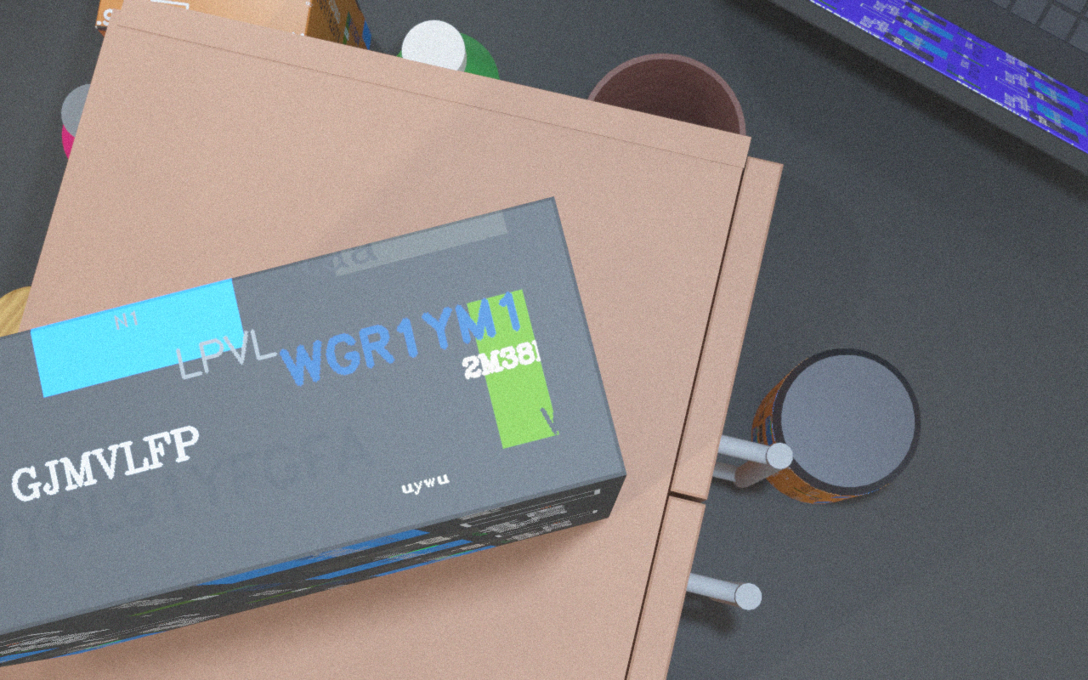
- how much behind the box @ <297, 433> is the can @ <840, 426>
- 46.3 centimeters
- What depth would a depth sensor at the camera report for point <922, 529>?
- 86.8 centimeters
- What's the range from the camera to point <153, 529>?
- 30.3 centimeters
- Looking at this photo, what's the depth of point <133, 476>?
- 30.5 centimeters
